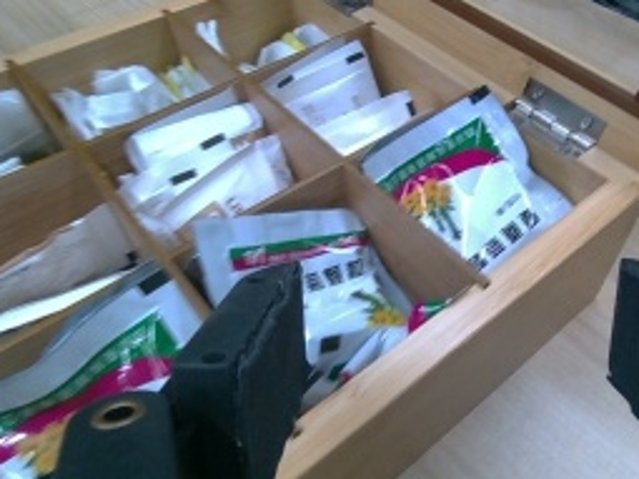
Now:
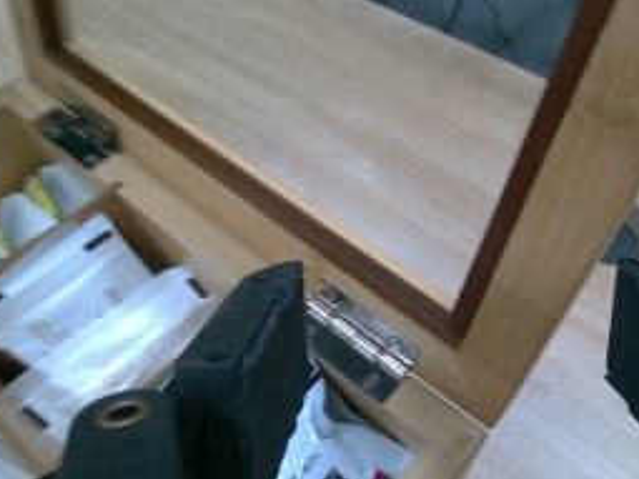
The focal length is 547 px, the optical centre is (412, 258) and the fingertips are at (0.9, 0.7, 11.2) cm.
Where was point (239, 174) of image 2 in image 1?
[470, 9]
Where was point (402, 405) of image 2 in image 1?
[590, 159]
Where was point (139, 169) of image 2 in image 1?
[385, 16]
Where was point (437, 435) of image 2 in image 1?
[617, 178]
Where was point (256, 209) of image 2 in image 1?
[484, 31]
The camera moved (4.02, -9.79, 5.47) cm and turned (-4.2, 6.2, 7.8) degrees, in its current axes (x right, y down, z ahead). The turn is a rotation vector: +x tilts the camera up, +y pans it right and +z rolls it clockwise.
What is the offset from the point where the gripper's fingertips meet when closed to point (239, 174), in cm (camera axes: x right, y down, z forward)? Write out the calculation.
In image 1: (470, 9)
Lens distortion: small
Corrected for the turn = (470, 9) rotated by (4.2, -6.2, -7.8) degrees = (374, -42)
Disparity in y = -42 - 174 = -216 px
Pixels from centre = -42 - 258 = -300 px
Depth = (focal length × move down - pixels from centre × move ahead) / disparity = (547 × (-9.79) - (-300) × 5.47) / (-216) = (-5355.13 - (-1641)) / (-216) = -3714.13 / (-216) = 17.2 cm
Right of the camera = (x - centre x) × depth / focal length = (239 - 412) × 17.2 / 547 = -5.4 cm
Down from the camera = (y - centre y) × depth / focal length = (174 - 258) × 17.2 / 547 = -2.6 cm
From the fingertips = (right, down, depth) - fingertips = (-5.4, -2.6, 17.2) - (0.9, 0.7, 11.2) = (-6.3, -3.3, 6.0) cm
Would closing now pinch that exact spot? no
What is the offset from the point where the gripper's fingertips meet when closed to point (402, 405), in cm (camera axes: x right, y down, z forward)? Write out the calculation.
In image 1: (590, 159)
Lens distortion: small
Corrected for the turn = (590, 159) rotated by (4.2, -6.2, -7.8) degrees = (512, 101)
Disparity in y = 101 - 405 = -304 px
Pixels from centre = 101 - 258 = -157 px
Depth = (focal length × move down - pixels from centre × move ahead) / disparity = (547 × (-9.79) - (-157) × 5.47) / (-304) = (-5355.13 - (-858.79)) / (-304) = -4496.34 / (-304) = 14.8 cm
Right of the camera = (x - centre x) × depth / focal length = (402 - 412) × 14.8 / 547 = -0.3 cm
Down from the camera = (y - centre y) × depth / focal length = (405 - 258) × 14.8 / 547 = 4.0 cm
From the fingertips = (right, down, depth) - fingertips = (-0.3, 4.0, 14.8) - (0.9, 0.7, 11.2) = (-1.2, 3.3, 3.6) cm
Would closing now pinch that exact spot? no
